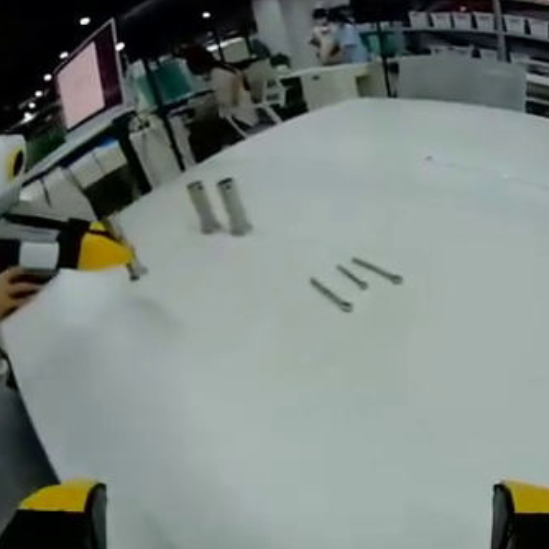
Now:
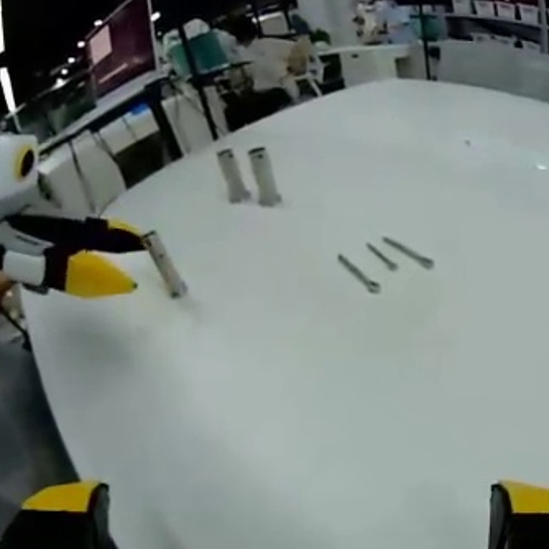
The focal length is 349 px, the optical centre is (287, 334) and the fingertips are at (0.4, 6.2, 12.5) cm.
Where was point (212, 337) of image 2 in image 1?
[192, 362]
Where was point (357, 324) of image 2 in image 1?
[333, 344]
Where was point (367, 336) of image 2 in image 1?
[344, 353]
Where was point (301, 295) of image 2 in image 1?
[277, 318]
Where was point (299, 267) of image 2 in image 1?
[273, 291]
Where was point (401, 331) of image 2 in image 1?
[377, 346]
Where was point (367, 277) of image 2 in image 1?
[340, 297]
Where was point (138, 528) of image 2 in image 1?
[137, 546]
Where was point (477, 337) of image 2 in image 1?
[451, 346]
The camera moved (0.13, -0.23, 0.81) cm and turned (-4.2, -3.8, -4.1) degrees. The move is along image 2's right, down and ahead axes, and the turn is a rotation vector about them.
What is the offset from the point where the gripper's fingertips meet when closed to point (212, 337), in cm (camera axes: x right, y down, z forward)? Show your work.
Match in image 1: (192, 362)
Lens distortion: small
Without the rotation = (192, 362) rotated by (4.2, 3.8, 4.1) degrees = (216, 330)
Disparity in y = 330 − 337 = -7 px, too small to triangulate
Depth by eye ≈ 24.9 cm
Right of the camera = (x − centre x) × depth ÷ focal length = (212 − 287) × 24.9 ÷ 349 = -5.4 cm
Down from the camera = (y − centre y) × depth ÷ focal length = (337 − 334) × 24.9 ÷ 349 = 0.2 cm
Offset = (right, down, depth) − fingertips = (-5.4, 0.2, 24.9) − (0.4, 6.2, 12.5) = (-5.8, -6.0, 12.4) cm
If I closed now, would that point be between the fingertips? no
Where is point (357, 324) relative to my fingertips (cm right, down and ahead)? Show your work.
Match in image 1: (333, 344)
Lens distortion: small
Without the rotation = (333, 344) rotated by (4.2, 3.8, 4.1) degrees = (357, 323)
Disparity in y = 323 − 324 = -1 px, too small to triangulate
Depth by eye ≈ 22.7 cm
Right of the camera = (x − centre x) × depth ÷ focal length = (357 − 287) × 22.7 ÷ 349 = 4.6 cm
Down from the camera = (y − centre y) × depth ÷ focal length = (324 − 334) × 22.7 ÷ 349 = -0.7 cm
Offset = (right, down, depth) − fingertips = (4.6, -0.7, 22.7) − (0.4, 6.2, 12.5) = (4.2, -6.9, 10.2) cm
If I closed now, would that point be between the fingertips? no
